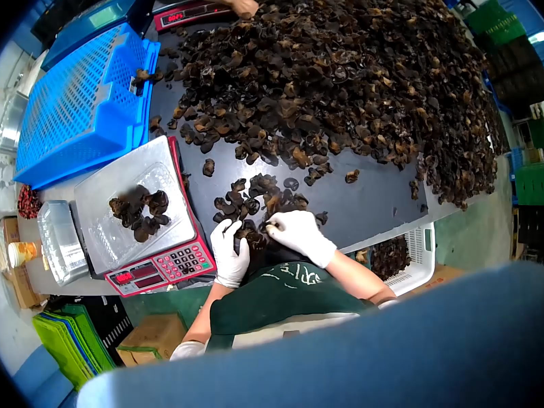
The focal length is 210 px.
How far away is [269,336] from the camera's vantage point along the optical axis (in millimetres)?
229

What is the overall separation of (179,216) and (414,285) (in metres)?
1.03

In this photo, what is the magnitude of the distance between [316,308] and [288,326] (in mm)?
46

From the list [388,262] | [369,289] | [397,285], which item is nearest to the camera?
[369,289]

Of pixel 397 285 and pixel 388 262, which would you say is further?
pixel 388 262

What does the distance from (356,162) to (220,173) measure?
1.154 ft

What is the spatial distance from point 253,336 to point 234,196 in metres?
0.31

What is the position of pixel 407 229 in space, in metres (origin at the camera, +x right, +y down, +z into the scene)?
(0.412, 0.076, 0.537)

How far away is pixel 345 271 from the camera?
373mm

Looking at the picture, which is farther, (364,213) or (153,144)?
(364,213)

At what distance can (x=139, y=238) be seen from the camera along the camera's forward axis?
0.34m

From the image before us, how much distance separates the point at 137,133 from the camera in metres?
0.45

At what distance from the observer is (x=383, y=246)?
0.94 meters

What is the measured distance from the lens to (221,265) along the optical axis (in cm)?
40.8

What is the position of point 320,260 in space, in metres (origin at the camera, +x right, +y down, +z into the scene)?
(0.093, 0.110, 0.387)

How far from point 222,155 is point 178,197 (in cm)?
17.0

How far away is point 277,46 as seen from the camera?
35.8cm

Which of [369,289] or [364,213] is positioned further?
[364,213]

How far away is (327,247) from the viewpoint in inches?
15.49

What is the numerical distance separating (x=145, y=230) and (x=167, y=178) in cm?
10.7

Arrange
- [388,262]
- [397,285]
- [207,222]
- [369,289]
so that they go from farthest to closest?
[388,262], [397,285], [207,222], [369,289]

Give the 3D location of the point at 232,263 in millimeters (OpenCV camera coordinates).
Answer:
(-79, 118, 400)

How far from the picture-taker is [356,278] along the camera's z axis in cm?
36.7
